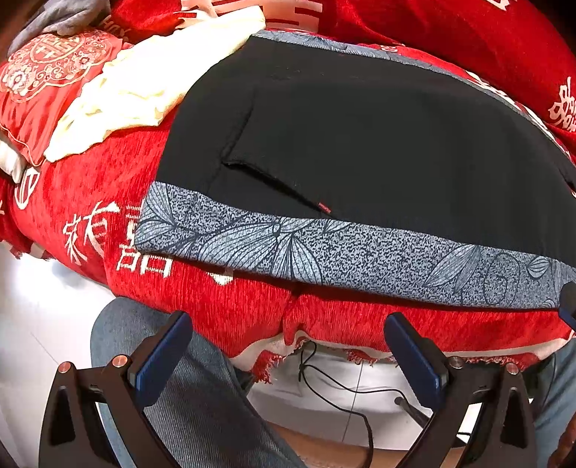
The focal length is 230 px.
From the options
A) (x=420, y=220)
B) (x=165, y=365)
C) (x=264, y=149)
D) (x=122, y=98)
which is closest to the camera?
(x=165, y=365)

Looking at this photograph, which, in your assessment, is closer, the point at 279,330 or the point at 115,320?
the point at 115,320

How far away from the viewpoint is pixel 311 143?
0.157m

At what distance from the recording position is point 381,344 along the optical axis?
17.8 cm

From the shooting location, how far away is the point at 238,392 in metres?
0.152

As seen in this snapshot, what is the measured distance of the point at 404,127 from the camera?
5.97 inches

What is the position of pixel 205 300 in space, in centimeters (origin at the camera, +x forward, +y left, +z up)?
(15.5, 6.0, -4.8)

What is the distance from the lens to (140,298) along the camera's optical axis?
0.151 meters

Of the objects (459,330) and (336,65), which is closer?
(459,330)

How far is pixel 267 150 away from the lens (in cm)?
15.8

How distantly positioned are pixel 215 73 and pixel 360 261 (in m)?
0.226

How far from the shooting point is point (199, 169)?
0.519 ft

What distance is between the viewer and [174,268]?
15.1cm

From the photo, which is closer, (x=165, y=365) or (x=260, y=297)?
(x=165, y=365)

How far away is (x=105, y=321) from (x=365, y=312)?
0.218 metres

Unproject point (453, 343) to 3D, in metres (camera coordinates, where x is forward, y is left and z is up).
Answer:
(0.159, -0.160, -0.102)

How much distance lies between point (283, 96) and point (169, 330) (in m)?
0.181

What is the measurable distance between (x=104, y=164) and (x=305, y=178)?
215 mm

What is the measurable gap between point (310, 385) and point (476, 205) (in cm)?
56.3

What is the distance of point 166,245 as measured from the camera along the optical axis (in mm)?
140

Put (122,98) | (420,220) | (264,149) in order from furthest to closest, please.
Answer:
1. (122,98)
2. (264,149)
3. (420,220)

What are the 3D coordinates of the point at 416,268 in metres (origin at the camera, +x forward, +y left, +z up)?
(0.133, -0.085, -0.022)

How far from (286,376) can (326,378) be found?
0.105 metres
